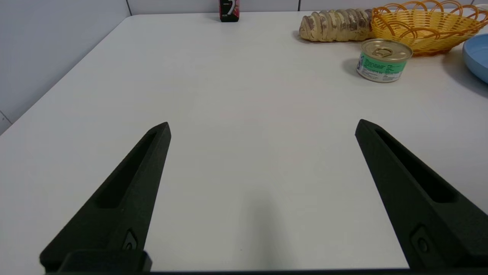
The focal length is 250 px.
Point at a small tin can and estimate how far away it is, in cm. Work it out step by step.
Position in the image: (384, 60)
Opposite edges: (360, 56), (404, 65)
Span in the image = sqrt((404 - 360)^2 + (65 - 56)^2) = 45 px
True span ≈ 5.8 cm
Distance from the camera = focal length * true span / span in the image = 250 * 5.8 / 45 = 32.2 cm
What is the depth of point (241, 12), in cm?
59.1
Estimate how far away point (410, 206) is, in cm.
8.2
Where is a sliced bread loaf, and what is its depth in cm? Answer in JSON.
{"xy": [335, 25], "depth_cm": 42.7}
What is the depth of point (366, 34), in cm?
43.7
